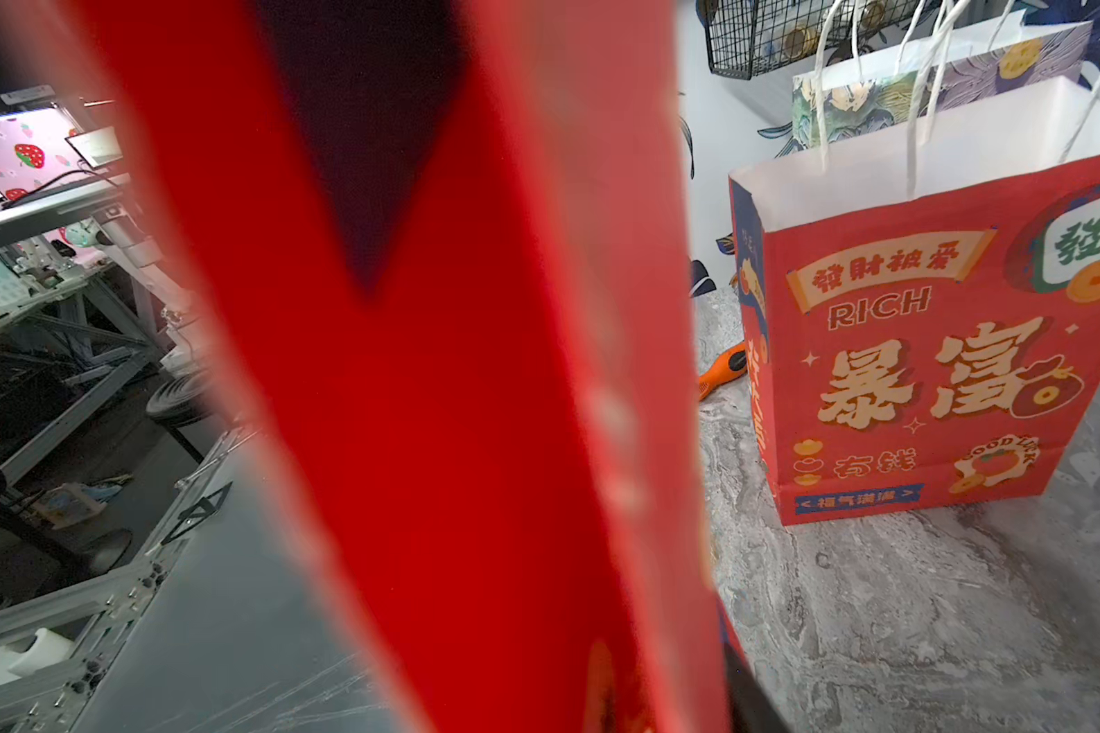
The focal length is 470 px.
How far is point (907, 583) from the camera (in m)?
0.36
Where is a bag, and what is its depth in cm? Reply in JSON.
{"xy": [949, 269], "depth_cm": 26.8}
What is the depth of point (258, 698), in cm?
44.1
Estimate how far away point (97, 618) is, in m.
0.58
